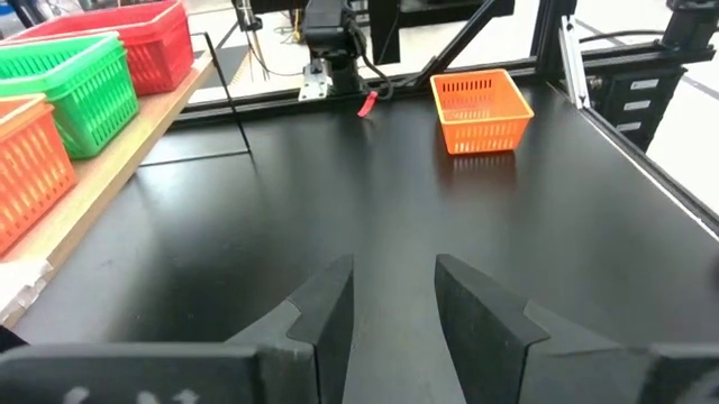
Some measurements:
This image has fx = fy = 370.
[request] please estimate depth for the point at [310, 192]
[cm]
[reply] That's 47.4 cm.
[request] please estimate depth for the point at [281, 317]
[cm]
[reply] That's 6.7 cm.
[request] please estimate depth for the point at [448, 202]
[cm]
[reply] That's 42.9 cm.
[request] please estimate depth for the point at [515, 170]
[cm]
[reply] That's 46.0 cm.
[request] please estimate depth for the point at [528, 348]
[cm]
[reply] That's 5.8 cm.
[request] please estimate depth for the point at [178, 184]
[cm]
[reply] That's 52.1 cm.
